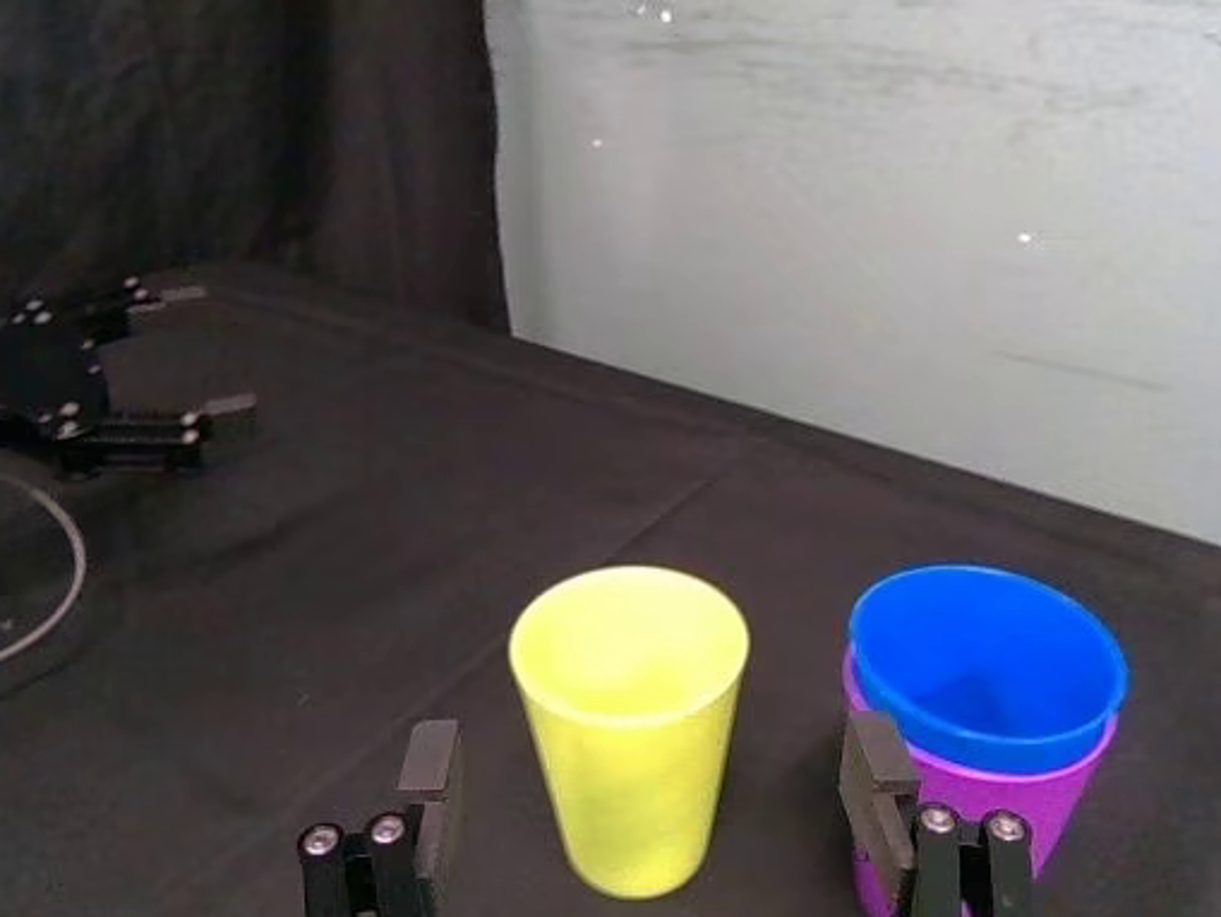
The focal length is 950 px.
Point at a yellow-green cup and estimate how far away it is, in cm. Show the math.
Pixel: (627, 656)
Endpoints: (606, 570), (695, 871)
Size in pixels = √((695 − 606)² + (871 − 570)²) = 314 px
Actual size ≈ 9.3 cm
Distance from the camera = focal length × actual size ÷ size in pixels = 950 × 9.3 ÷ 314 = 28.1 cm
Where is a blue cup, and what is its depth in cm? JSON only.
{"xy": [996, 670], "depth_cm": 26.4}
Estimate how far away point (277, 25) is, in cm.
79.5
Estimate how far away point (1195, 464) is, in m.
0.641
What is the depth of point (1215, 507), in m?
0.645
